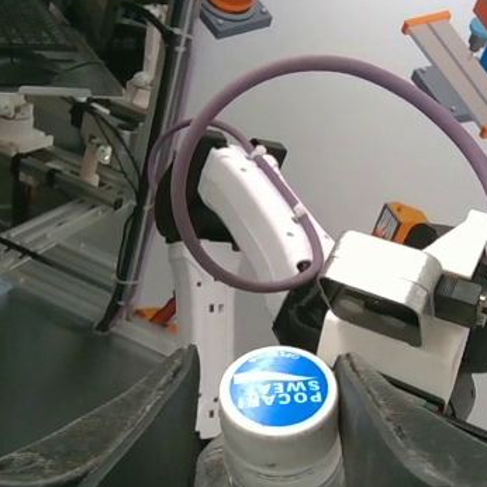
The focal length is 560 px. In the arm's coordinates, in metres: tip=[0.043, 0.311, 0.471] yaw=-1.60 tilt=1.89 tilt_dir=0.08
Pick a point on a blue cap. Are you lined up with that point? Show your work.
Blue cap: at (277, 389)
Going straight down, the gripper lands at: (265, 363)
Gap right in the picture: about 0.000 m
Gap up in the picture: about -0.017 m
Picture right, in the arm's axes = (cos(yaw), sin(yaw)) = (cos(-1.60), sin(-1.60)) = (-0.029, -1.000)
Picture up, in the arm's axes = (-sin(yaw), cos(yaw)) = (1.000, -0.029)
Move = gap right * picture right + gap up * picture up = 0.000 * (-0.029, -1.000) + (-0.017) * (1.000, -0.029) = (-0.017, 0.000) m
Target = tip + move = (0.043, 0.311) + (-0.017, 0.000) = (0.026, 0.311) m
Distance to move = sqrt((-0.017)^2 + 0.000^2) = 0.017 m
Lined up (within 0.02 m)? 0.017 < 0.02, so yes
